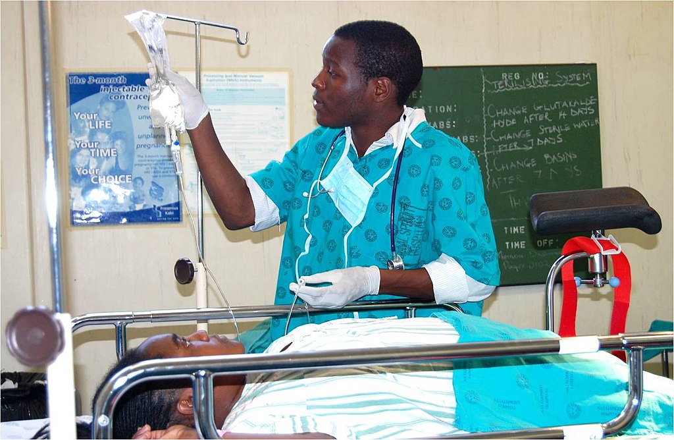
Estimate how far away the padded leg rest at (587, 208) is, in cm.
175.6
